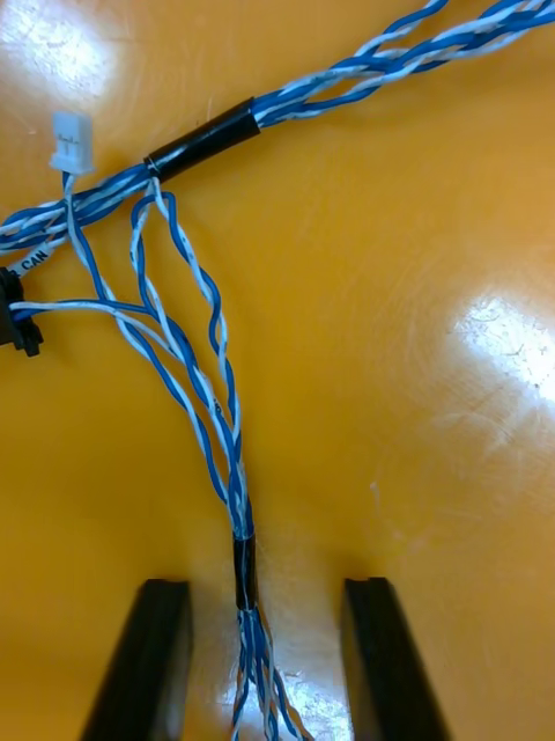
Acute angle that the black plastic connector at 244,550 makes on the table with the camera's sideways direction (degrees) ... 87°
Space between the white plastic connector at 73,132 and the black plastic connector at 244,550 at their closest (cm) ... 7.3 cm
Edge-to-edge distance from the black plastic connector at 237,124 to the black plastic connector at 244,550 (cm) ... 7.0 cm
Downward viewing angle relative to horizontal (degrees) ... 77°
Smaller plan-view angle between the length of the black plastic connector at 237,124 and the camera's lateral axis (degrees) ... 25°
